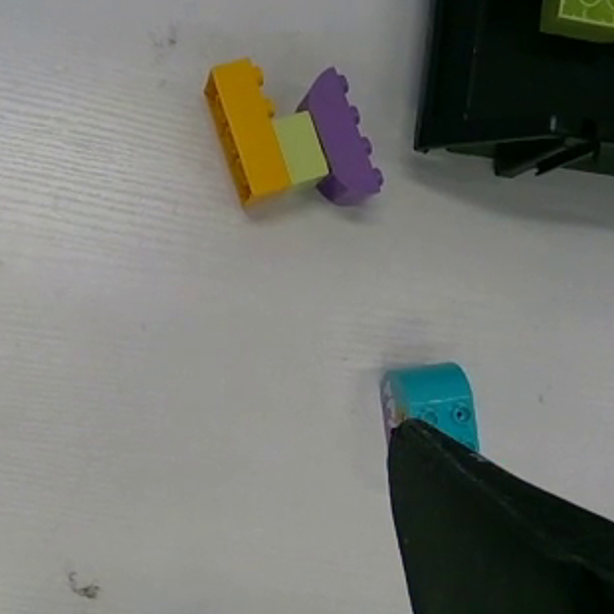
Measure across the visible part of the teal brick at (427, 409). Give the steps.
Real size: about 4.3 cm
Edges: (383, 413), (474, 405)
Apparent size = sqrt((474 - 383)^2 + (413 - 405)^2) = 91 px
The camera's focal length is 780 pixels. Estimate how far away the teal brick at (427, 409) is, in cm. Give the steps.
Depth = focal length * real size / apparent size = 780 * 4.3 / 91 = 36.9 cm
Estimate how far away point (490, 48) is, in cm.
40.2
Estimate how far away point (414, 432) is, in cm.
13.4
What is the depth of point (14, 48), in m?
0.38
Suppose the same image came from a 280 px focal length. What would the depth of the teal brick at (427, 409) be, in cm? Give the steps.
Depth = focal length * real size / apparent size = 280 * 4.3 / 91 = 13.2 cm
